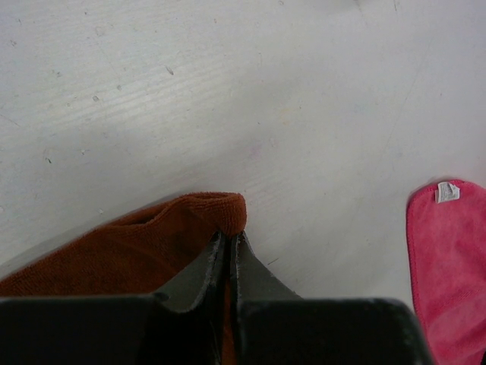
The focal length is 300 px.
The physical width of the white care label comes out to 2 centimetres.
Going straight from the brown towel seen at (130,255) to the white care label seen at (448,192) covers 29 centimetres.
